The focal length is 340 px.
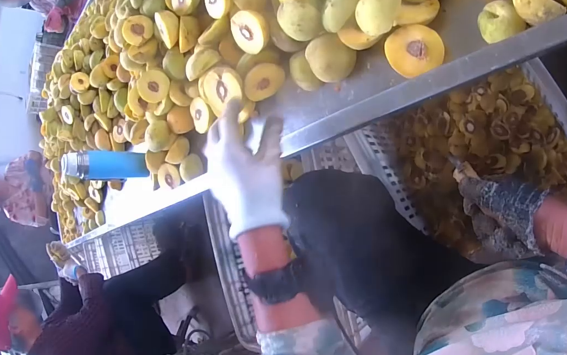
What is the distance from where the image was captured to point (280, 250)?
34.8cm

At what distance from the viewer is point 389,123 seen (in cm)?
67.2

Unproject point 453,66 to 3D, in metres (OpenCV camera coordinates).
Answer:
(0.171, -0.112, 0.299)

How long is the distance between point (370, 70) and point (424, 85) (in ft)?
0.360

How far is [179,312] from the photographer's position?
1.462 m

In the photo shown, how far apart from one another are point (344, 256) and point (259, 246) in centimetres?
14.0

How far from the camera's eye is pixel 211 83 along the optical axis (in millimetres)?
484

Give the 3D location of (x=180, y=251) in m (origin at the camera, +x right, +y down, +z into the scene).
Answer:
(-0.408, 0.290, 1.265)

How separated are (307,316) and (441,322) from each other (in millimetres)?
155

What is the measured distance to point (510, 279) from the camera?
0.965 ft

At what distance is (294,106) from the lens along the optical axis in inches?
19.87

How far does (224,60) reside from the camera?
0.534m

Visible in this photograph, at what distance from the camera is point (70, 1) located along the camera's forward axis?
4.223 ft

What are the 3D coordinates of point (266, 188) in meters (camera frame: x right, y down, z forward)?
(-0.017, 0.011, 0.340)

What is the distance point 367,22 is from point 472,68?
0.433ft

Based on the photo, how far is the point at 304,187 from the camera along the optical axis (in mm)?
453

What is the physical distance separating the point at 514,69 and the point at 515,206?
1.109ft
